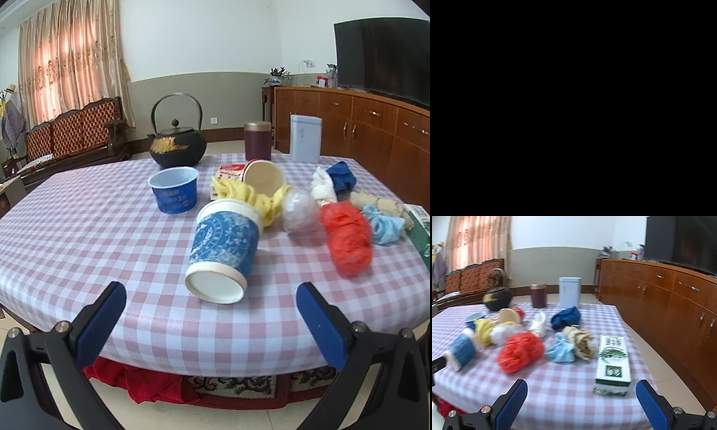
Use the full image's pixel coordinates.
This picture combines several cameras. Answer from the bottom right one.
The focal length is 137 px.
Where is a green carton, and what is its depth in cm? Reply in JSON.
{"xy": [612, 361], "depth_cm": 21.7}
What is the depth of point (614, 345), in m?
0.26
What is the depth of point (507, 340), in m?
0.26
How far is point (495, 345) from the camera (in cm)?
29.8
